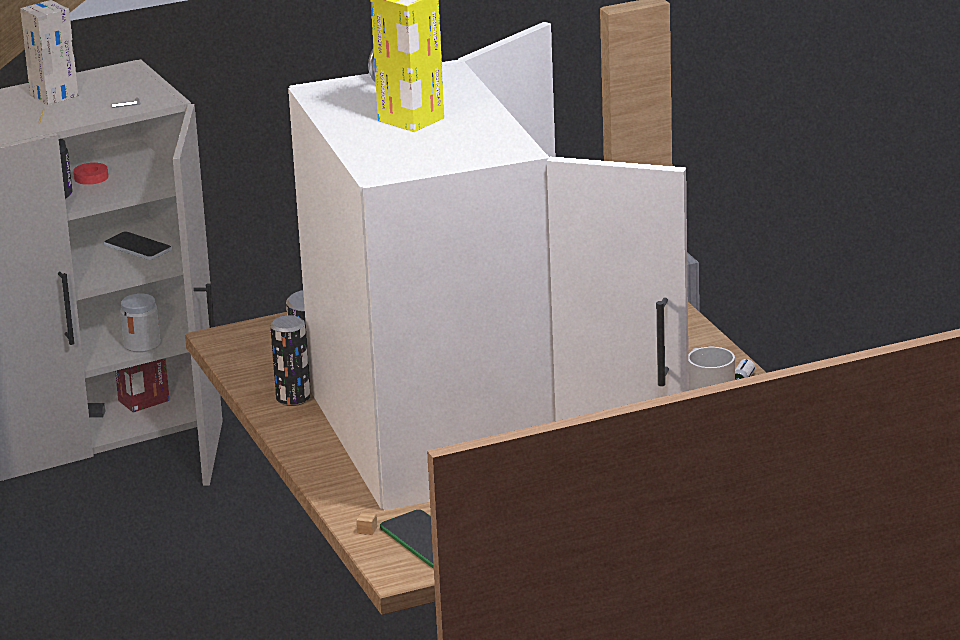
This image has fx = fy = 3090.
What's the length of the vector from the spot at pixel 562,370 to the can at 290,360?
Options: 0.12 m | 0.50 m | 0.25 m | 0.06 m

0.50 m

So how far away from us is the battery at 744,369 in this picture?
Options: 4.76 m | 2.36 m

4.76 m

the depth at the block at 366,523?
Options: 4.39 m | 2.46 m

4.39 m

